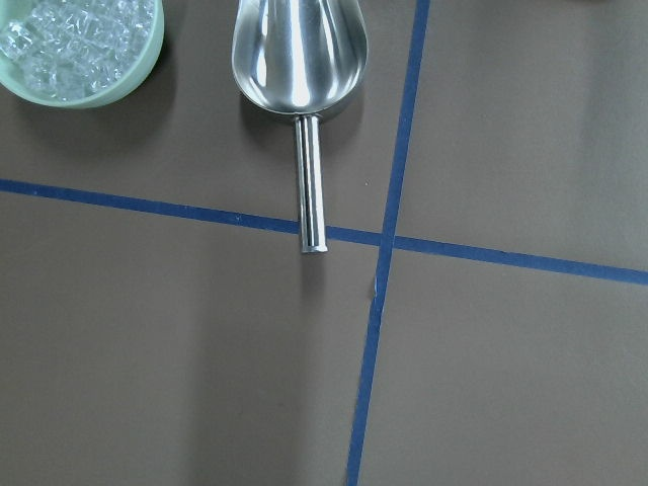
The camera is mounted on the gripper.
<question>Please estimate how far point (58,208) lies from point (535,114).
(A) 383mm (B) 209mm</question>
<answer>(A) 383mm</answer>
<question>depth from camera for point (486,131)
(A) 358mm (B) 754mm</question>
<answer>(A) 358mm</answer>
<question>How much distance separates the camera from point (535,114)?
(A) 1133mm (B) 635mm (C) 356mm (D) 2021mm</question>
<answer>(C) 356mm</answer>
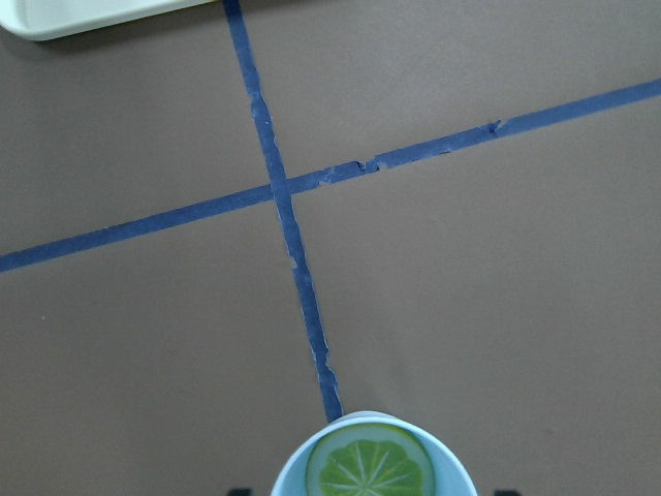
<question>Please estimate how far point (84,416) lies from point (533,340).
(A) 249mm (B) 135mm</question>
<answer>(A) 249mm</answer>
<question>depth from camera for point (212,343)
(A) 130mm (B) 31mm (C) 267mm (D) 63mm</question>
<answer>(C) 267mm</answer>
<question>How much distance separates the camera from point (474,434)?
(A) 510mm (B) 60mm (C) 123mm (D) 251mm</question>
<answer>(D) 251mm</answer>
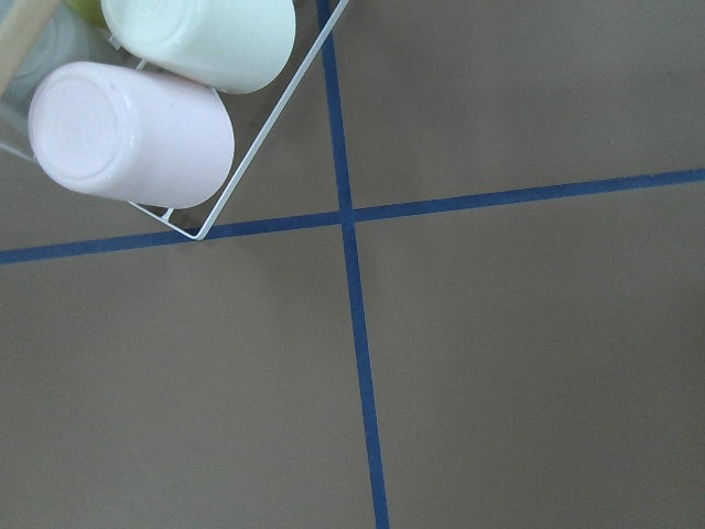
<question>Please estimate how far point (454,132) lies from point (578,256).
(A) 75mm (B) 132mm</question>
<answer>(B) 132mm</answer>
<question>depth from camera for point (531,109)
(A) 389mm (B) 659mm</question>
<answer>(A) 389mm</answer>
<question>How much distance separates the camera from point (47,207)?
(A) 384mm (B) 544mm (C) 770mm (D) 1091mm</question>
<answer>(A) 384mm</answer>
